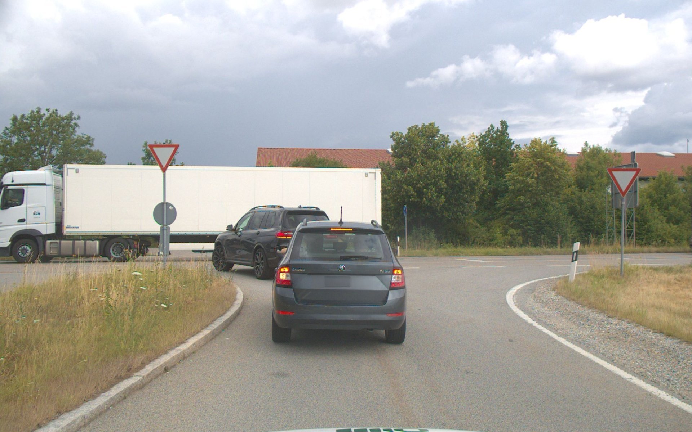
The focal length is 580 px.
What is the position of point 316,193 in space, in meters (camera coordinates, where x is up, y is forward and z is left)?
(0.81, 26.13, 1.55)

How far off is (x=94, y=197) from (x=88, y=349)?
20.7 meters

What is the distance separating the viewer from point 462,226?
43082 millimetres

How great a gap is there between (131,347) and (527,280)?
10907mm

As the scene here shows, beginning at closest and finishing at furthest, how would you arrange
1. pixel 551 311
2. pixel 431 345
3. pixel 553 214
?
pixel 431 345 < pixel 551 311 < pixel 553 214

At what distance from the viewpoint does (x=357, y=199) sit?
26.4 meters

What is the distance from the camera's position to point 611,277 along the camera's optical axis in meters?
14.6

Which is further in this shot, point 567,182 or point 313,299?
point 567,182

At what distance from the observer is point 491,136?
1907 inches

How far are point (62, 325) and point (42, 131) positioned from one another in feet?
110

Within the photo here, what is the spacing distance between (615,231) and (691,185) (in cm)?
936

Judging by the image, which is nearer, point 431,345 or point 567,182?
point 431,345

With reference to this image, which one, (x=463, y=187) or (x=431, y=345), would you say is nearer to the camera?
(x=431, y=345)

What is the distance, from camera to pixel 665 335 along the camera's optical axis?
7.88m

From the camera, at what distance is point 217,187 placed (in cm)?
2550

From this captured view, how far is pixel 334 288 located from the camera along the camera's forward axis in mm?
6439

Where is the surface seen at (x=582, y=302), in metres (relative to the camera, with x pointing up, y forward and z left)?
(-1.59, 10.81, -4.29)

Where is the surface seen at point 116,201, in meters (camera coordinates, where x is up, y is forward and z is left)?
(0.45, 24.89, 10.05)

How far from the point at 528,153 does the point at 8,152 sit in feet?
111

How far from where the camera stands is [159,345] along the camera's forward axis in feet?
19.5

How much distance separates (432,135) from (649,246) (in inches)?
592

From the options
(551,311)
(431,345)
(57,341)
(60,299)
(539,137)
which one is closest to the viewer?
(57,341)

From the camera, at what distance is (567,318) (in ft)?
31.0
